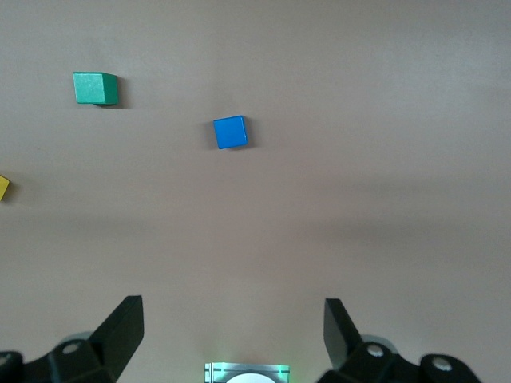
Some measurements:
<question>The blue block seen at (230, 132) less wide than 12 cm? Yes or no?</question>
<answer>yes</answer>
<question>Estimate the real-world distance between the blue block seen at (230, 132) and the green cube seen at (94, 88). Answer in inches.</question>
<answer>My estimate is 9.1 in.</answer>
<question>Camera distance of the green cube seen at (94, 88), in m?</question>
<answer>0.500 m from the camera.</answer>
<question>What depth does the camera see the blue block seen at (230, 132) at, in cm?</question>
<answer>That's 52.0 cm.</answer>
